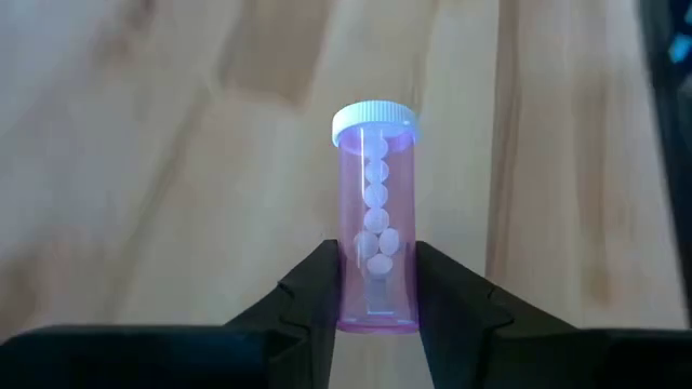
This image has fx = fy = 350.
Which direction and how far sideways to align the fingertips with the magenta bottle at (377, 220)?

0.002 metres to the left.

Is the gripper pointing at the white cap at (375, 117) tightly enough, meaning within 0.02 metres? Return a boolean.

false

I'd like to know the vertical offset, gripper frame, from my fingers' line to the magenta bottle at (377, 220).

I'd say 0.017 metres up.

